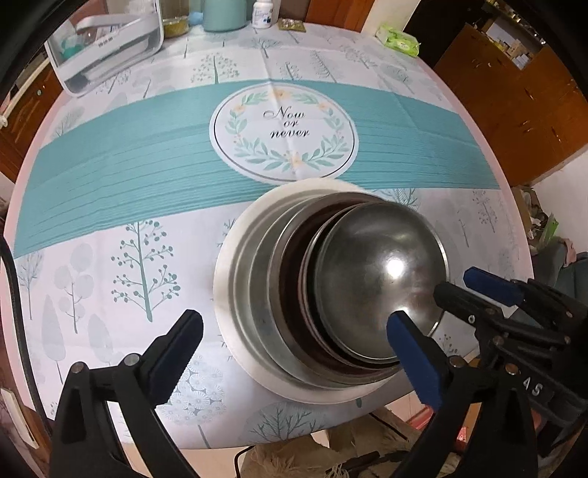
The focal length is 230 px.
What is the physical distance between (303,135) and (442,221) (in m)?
0.23

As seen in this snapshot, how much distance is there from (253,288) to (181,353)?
0.09m

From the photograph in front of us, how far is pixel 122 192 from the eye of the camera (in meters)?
0.21

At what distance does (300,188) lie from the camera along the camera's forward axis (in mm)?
224

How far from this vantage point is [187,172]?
0.746 feet

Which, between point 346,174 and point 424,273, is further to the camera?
point 346,174

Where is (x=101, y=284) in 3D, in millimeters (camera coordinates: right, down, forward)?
(-206, 37, 178)

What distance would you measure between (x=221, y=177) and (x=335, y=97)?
23.4 centimetres

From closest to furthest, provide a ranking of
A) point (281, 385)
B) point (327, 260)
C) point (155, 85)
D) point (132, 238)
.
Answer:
point (327, 260) → point (281, 385) → point (132, 238) → point (155, 85)

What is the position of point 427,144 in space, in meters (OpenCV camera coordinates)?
(0.240, -0.186, 0.318)

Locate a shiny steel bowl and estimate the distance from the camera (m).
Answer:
(378, 279), 0.143 m

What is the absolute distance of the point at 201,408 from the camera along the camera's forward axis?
167 millimetres

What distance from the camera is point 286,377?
17.5cm

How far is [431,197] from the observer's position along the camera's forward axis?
0.28m

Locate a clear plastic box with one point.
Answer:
[107,44]

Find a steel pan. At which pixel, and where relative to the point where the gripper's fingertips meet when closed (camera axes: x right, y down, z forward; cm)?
(254, 294), offset (-3.0, 0.1, 4.4)

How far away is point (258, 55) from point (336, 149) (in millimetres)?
274

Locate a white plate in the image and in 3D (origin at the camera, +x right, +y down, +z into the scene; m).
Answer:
(235,294), at (-0.049, 0.039, 0.189)

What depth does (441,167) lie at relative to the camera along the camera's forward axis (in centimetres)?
30.8

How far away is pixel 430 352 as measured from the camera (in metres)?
0.07

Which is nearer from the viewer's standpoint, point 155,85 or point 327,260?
point 327,260
